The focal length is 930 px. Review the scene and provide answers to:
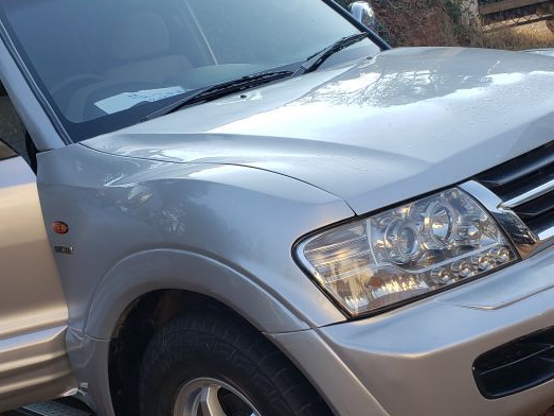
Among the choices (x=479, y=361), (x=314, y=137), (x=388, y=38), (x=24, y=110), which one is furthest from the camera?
(x=388, y=38)

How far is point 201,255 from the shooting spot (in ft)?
7.38

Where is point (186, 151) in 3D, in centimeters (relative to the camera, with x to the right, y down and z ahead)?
(-24, -15, 254)

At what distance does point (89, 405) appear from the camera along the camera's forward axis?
113 inches

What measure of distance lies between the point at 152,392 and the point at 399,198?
92 cm

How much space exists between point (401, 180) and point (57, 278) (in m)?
1.17

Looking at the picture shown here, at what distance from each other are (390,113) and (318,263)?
65 centimetres

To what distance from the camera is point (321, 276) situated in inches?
82.1

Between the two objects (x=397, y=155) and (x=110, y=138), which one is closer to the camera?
(x=397, y=155)

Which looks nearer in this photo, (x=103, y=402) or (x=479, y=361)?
(x=479, y=361)

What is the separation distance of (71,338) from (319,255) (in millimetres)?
1028

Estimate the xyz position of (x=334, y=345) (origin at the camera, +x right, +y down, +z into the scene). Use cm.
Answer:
(12, 30, 203)

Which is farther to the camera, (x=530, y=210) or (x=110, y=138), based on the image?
(x=110, y=138)

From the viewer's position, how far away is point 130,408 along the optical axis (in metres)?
2.77

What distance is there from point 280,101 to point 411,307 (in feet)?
3.33

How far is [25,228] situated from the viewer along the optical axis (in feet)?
9.11

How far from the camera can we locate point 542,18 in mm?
10943

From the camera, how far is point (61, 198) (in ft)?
8.85

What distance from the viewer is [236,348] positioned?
7.39ft

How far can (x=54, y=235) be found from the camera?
2.75 meters

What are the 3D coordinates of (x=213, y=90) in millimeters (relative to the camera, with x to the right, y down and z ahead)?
(-211, -388, 3115)

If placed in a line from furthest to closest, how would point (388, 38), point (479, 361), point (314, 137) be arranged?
point (388, 38), point (314, 137), point (479, 361)

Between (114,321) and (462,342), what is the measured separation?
40.7 inches
